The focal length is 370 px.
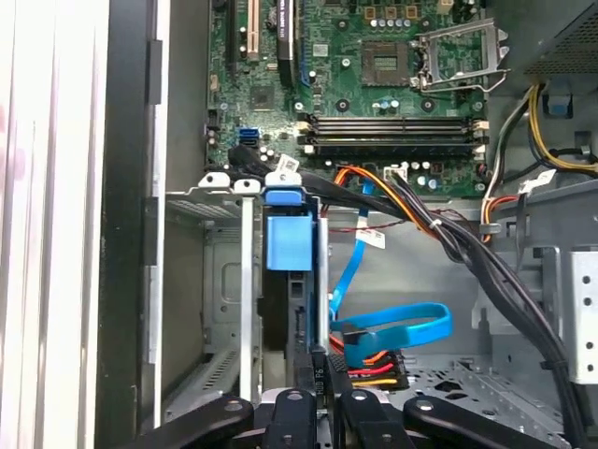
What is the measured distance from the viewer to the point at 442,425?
10.1cm

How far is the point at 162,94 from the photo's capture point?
176 mm

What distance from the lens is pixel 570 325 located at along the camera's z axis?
0.569 feet

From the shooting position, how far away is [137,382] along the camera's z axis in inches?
6.40

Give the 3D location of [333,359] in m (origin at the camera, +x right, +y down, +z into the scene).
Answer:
(0.015, 0.054, 0.153)

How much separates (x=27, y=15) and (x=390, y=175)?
38.4 centimetres

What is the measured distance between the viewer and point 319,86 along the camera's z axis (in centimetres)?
32.8

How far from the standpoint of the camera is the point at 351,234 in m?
0.333

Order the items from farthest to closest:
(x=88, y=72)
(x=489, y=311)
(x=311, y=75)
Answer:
(x=88, y=72), (x=311, y=75), (x=489, y=311)

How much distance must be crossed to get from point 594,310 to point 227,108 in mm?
293

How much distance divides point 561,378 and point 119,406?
220mm

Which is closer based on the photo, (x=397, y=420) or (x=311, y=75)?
(x=397, y=420)

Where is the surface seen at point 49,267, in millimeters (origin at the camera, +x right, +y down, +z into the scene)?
(-232, 36, 344)

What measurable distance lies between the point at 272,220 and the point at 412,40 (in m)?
0.249

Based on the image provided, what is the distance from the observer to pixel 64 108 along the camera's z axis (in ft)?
1.162

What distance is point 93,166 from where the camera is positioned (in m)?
0.349

